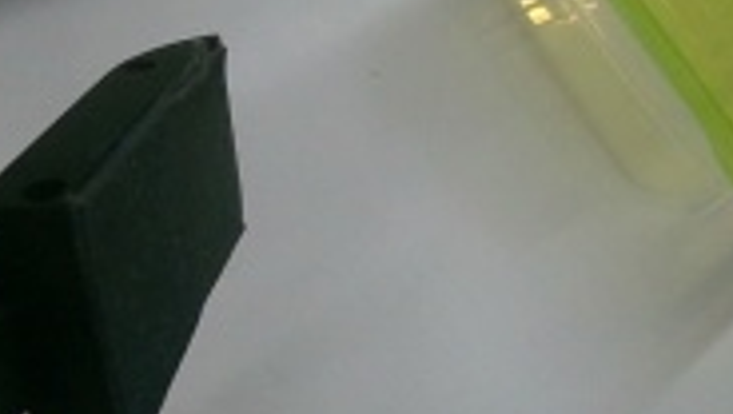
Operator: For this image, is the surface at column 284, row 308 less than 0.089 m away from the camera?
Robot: no
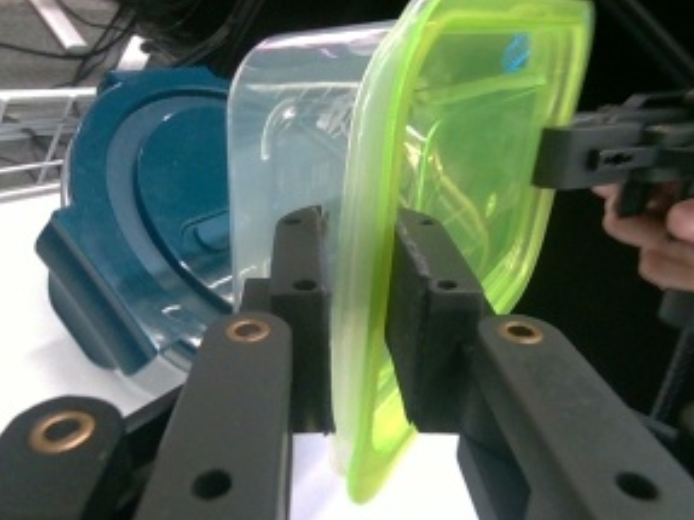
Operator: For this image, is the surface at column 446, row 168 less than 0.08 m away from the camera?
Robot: no
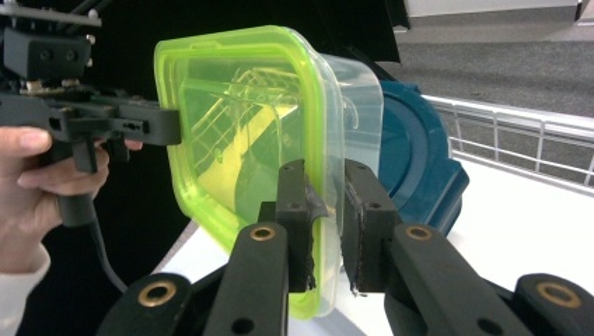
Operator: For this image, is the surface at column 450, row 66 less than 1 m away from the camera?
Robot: no
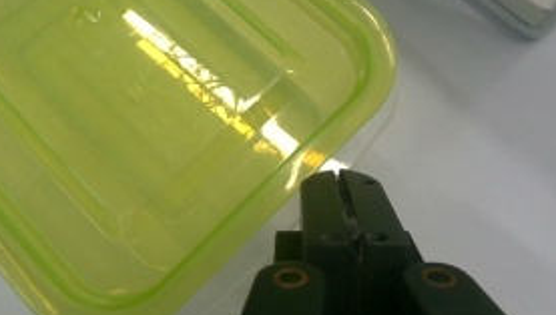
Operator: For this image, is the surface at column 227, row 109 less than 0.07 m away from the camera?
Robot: no
